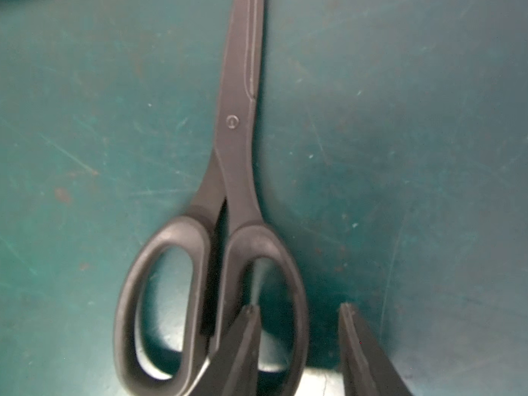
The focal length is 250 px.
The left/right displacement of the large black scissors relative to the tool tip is 3.6 cm to the left.
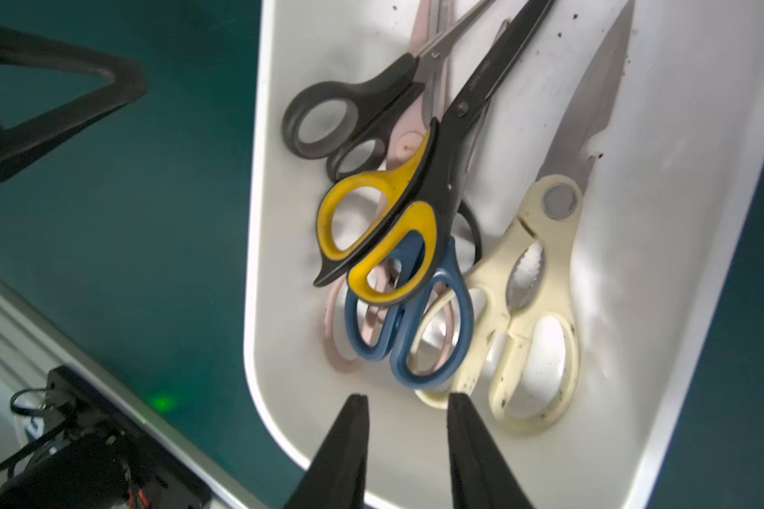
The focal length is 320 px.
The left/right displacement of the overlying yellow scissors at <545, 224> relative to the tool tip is 7.1 cm to the right.
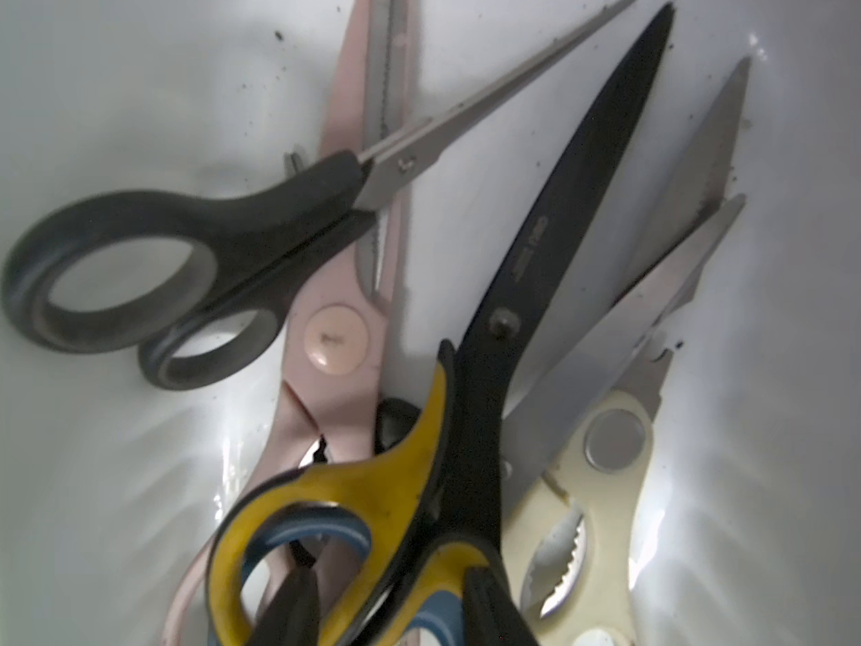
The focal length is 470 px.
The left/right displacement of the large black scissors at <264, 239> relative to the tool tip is 2.1 cm to the left.
